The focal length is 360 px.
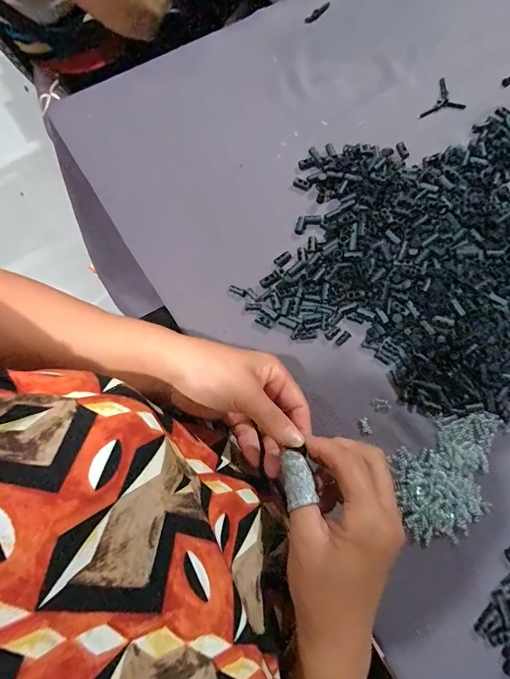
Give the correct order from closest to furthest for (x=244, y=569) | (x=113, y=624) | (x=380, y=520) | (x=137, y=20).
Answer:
1. (x=113, y=624)
2. (x=380, y=520)
3. (x=244, y=569)
4. (x=137, y=20)

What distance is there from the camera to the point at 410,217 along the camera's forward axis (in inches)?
14.70

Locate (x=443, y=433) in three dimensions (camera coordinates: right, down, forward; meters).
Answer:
(0.180, 0.090, 0.340)

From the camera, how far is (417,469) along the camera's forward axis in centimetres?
33.0

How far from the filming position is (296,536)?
23.9cm

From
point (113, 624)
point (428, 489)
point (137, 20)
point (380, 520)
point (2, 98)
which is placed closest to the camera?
point (113, 624)

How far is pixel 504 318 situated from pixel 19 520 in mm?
422

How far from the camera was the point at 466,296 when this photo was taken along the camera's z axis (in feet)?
1.149

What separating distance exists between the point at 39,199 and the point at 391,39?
1.038m

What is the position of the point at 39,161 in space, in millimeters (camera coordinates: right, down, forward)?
(-653, -541, 1084)

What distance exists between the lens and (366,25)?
1.595 feet

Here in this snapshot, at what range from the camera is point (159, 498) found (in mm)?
204

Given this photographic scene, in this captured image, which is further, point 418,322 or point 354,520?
point 418,322

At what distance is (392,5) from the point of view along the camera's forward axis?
502 mm

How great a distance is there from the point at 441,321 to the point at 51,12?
67.9 cm

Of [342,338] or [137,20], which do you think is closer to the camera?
[342,338]

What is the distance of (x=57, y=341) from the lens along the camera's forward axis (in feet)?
0.937

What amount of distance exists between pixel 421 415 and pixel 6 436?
328 millimetres

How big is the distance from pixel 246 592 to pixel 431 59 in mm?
632

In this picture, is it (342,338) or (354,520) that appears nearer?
(354,520)

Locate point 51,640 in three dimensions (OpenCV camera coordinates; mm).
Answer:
(-84, 124, 147)

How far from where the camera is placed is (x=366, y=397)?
0.350 m

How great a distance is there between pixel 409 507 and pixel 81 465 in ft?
0.910
